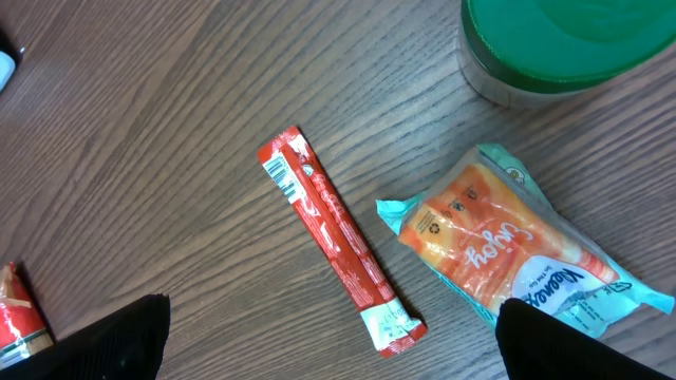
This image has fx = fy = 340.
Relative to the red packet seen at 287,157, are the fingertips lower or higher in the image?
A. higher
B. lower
B
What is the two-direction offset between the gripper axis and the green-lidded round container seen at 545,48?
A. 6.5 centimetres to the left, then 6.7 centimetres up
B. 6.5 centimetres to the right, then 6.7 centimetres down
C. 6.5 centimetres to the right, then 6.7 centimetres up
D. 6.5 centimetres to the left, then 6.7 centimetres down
C
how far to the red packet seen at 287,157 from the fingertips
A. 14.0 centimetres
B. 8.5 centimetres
A
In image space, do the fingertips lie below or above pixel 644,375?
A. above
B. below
A
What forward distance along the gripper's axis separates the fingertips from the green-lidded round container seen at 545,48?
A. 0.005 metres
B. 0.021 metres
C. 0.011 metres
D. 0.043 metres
D
